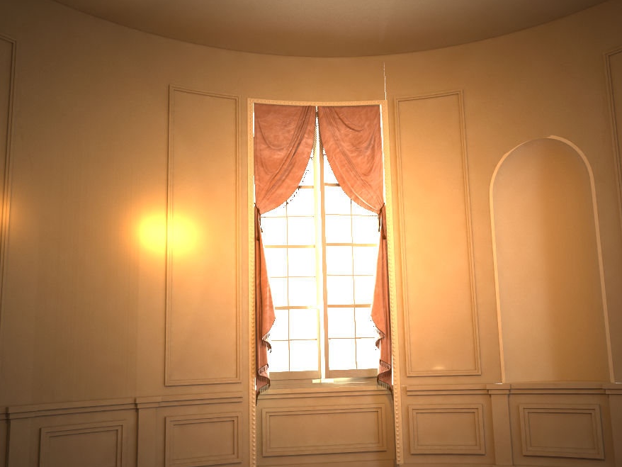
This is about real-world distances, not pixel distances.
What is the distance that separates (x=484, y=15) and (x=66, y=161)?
3.96 metres

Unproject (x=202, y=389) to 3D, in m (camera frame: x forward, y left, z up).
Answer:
(5.71, 0.98, -1.41)

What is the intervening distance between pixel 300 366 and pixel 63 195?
105 inches

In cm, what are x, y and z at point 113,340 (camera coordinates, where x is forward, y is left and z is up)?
(542, 167, -91)

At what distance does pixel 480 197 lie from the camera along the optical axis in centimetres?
602

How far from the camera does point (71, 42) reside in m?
5.64

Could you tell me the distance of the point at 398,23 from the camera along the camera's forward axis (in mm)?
5974

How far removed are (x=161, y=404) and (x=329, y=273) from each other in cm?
200

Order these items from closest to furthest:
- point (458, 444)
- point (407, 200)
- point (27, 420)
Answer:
point (27, 420) < point (458, 444) < point (407, 200)

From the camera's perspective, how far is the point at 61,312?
5183 mm

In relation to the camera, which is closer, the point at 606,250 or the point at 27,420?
the point at 27,420

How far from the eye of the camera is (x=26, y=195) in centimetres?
514

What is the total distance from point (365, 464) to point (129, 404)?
7.50ft

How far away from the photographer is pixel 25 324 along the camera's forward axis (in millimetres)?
4966

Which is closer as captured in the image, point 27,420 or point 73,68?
point 27,420

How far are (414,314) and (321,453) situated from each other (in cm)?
162

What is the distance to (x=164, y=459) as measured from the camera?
17.9ft

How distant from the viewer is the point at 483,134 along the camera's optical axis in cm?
611

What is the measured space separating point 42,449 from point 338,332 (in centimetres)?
275

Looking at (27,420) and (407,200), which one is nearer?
(27,420)

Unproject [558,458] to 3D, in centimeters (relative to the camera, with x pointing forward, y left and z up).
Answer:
(530, -215, -196)

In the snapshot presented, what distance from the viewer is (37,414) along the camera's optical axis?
4906 millimetres

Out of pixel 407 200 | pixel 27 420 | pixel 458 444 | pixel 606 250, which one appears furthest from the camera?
pixel 407 200
